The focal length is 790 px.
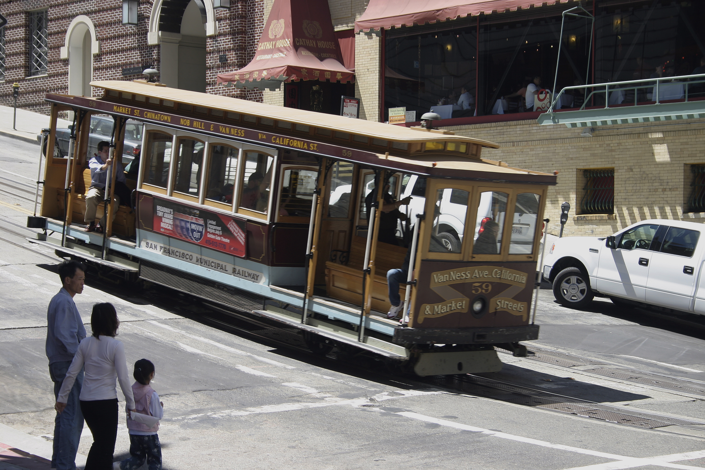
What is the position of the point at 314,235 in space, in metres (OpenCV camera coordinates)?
(-0.48, 0.00, 9.95)

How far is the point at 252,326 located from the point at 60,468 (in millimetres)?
5917

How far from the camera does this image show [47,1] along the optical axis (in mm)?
32156

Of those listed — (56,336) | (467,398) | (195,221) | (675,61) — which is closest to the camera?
(56,336)

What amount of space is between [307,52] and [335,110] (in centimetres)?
226

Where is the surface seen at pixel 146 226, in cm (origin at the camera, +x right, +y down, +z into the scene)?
(-313, -13, 1200)

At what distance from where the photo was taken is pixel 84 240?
41.9 ft

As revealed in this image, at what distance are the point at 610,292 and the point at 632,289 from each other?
0.46m

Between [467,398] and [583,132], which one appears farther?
[583,132]

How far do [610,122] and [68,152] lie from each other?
11003 mm

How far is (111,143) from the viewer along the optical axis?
12305 millimetres

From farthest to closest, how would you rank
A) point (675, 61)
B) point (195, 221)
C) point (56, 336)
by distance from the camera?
point (675, 61) → point (195, 221) → point (56, 336)

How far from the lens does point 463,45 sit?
20422 millimetres

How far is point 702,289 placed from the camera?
1300cm

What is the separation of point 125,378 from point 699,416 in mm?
6494

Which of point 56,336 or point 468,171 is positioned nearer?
point 56,336

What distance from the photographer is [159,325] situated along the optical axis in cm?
1071

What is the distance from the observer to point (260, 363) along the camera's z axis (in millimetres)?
9570

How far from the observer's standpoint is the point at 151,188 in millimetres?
11945

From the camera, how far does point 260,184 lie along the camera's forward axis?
34.8ft

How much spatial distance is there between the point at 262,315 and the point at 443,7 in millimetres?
11128

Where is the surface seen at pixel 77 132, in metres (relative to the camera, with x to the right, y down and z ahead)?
(-4.45, -1.66, 12.79)

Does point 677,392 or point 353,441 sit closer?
point 353,441
